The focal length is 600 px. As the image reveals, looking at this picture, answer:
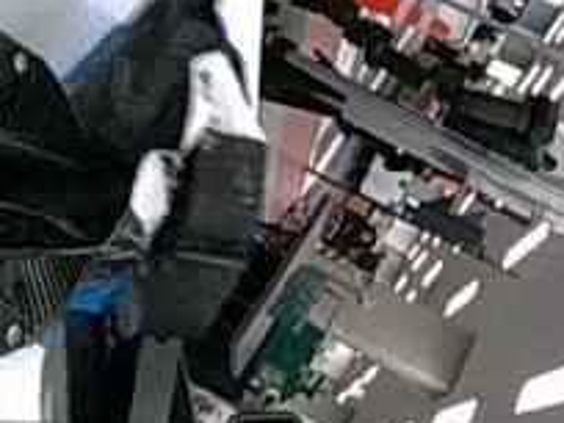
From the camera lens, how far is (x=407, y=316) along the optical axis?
7172mm

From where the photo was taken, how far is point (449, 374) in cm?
667.7

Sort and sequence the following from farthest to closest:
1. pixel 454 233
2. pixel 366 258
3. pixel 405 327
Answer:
pixel 366 258 → pixel 405 327 → pixel 454 233

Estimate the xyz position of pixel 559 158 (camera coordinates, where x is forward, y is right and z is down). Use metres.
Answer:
(1.970, 0.916, -0.175)

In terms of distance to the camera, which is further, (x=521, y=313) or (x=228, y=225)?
(x=521, y=313)

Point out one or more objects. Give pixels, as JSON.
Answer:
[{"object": "packet", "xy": [147, 92]}]

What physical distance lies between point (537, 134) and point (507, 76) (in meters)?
9.178

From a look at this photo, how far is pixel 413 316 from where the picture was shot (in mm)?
7167

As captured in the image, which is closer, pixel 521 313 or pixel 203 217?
pixel 203 217

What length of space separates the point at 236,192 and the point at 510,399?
17.750ft

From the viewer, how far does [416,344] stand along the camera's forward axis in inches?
273.63

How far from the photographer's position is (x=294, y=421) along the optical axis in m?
0.367

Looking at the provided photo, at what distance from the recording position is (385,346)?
6.958 m

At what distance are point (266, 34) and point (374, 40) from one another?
361 mm

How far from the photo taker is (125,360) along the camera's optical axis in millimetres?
239

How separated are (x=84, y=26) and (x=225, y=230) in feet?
0.860

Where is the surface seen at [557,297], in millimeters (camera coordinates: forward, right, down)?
(5290, 2416, 752)

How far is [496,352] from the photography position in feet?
19.875
